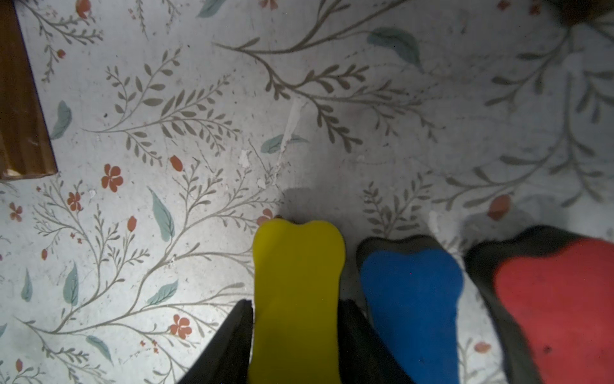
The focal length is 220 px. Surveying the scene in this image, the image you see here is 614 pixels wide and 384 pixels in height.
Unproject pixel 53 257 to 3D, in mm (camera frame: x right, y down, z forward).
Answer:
(-175, 47, 154)

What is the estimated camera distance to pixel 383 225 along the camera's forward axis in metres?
0.103

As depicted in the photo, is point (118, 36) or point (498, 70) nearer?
point (498, 70)

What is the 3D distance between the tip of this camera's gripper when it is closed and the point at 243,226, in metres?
0.049

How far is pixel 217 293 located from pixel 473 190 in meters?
0.139

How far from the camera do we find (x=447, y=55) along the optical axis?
0.090m

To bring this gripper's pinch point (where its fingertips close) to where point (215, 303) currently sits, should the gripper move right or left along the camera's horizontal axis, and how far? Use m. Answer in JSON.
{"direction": "left", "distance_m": 0.049}

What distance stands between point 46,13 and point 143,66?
79 millimetres

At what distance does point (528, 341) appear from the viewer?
7.6 cm

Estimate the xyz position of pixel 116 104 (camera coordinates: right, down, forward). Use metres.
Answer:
(-0.109, -0.047, 0.130)

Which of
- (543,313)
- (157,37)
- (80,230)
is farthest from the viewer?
(80,230)

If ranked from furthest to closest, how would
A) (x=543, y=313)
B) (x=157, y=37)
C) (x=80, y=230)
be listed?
(x=80, y=230), (x=157, y=37), (x=543, y=313)

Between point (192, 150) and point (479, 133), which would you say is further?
point (192, 150)

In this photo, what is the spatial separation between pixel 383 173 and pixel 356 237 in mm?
32

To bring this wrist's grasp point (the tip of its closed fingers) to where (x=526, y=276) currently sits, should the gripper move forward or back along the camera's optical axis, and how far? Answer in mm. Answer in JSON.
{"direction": "back", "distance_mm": 22}

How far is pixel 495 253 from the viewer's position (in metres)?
0.085

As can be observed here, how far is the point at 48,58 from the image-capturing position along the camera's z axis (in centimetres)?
13.7

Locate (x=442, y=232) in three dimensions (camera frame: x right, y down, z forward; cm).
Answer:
(6.6, 1.9, 9.8)

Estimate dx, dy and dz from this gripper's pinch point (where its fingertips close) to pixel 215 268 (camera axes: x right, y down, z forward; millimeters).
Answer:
(-48, -7, 30)

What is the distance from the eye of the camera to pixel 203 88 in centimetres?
11.6

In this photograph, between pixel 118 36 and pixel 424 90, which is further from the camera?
pixel 118 36

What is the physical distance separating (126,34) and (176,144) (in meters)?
0.065

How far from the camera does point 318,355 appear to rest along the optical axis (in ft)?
0.256

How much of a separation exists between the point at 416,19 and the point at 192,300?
7.00 inches

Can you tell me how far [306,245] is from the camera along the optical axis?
0.298ft

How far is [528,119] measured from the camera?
8.7cm
